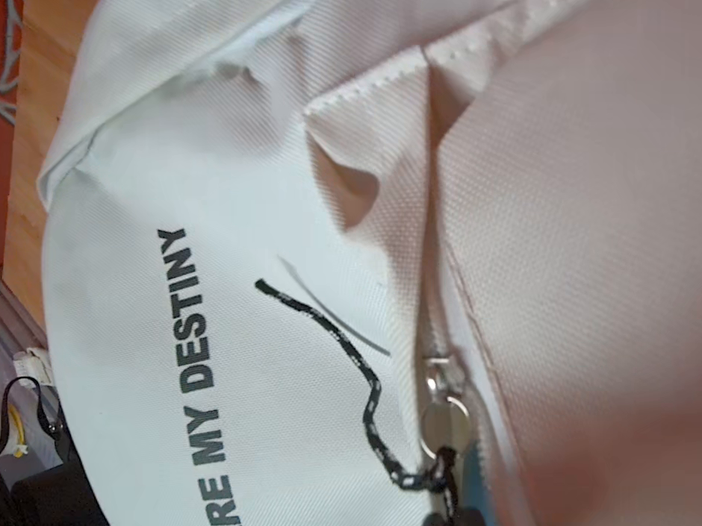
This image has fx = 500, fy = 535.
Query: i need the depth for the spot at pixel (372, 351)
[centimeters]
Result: 14.3 centimeters
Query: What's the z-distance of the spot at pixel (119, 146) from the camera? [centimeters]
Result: 18.4 centimeters
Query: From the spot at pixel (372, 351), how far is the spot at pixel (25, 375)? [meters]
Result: 0.596 meters
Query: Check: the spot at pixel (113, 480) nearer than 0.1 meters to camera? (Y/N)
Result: N
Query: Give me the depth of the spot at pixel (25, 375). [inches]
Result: 24.5 inches
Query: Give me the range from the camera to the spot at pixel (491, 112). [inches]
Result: 3.8 inches
